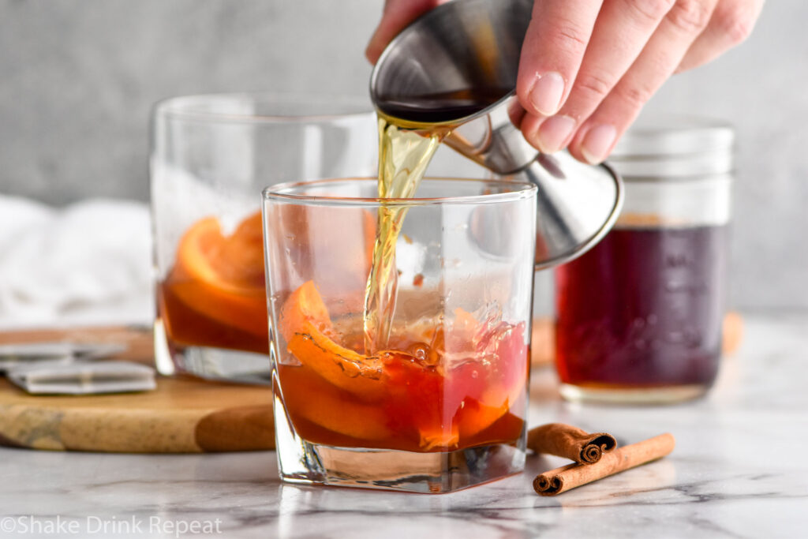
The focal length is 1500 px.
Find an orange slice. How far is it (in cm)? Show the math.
Location: (223, 273)
Opposite edges: (200, 220), (250, 331)
Size in the image = sqrt((250 - 200)**2 + (331 - 220)**2) = 122 px
Real size ~ 4.8 cm
Distance from the camera = focal length * real size / size in the image = 1500 * 4.8 / 122 = 59.0 cm
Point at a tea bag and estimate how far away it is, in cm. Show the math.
Location: (82, 377)
Opposite edges: (6, 376), (154, 377)
Size in the image = sqrt((154 - 6)**2 + (377 - 376)**2) = 148 px
Real size ~ 5.6 cm
Distance from the camera = focal length * real size / size in the image = 1500 * 5.6 / 148 = 56.8 cm
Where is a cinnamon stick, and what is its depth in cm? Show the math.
Location: (603, 466)
Opposite edges: (533, 488), (674, 441)
Size in the image = sqrt((674 - 533)**2 + (488 - 441)**2) = 149 px
Real size ~ 4.9 cm
Distance from the camera = focal length * real size / size in the image = 1500 * 4.9 / 149 = 49.3 cm
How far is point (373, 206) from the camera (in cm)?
46.6
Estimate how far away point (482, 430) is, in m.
0.480
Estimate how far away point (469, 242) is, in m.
0.467
